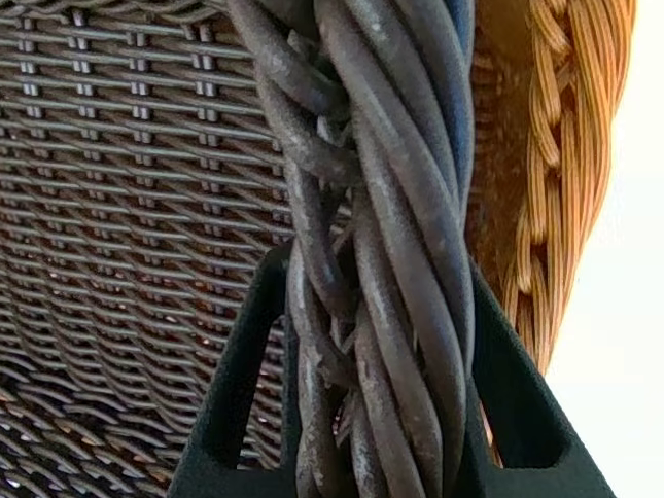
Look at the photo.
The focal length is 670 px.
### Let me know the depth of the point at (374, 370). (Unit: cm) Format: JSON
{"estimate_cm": 9.0}

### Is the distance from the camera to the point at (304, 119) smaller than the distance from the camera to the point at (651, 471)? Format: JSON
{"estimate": true}

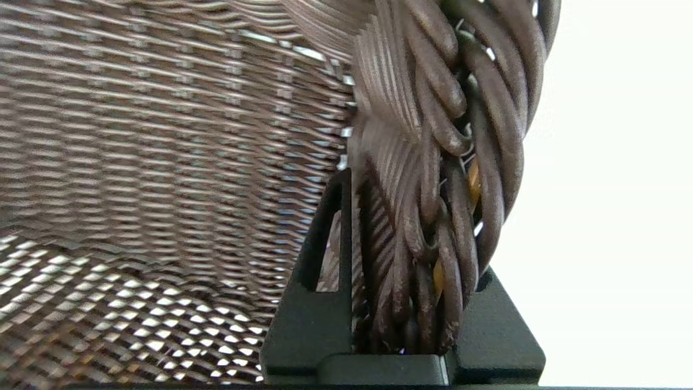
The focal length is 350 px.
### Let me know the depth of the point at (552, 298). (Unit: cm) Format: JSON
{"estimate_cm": 23.6}

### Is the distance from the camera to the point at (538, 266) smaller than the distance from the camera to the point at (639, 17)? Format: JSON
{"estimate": false}

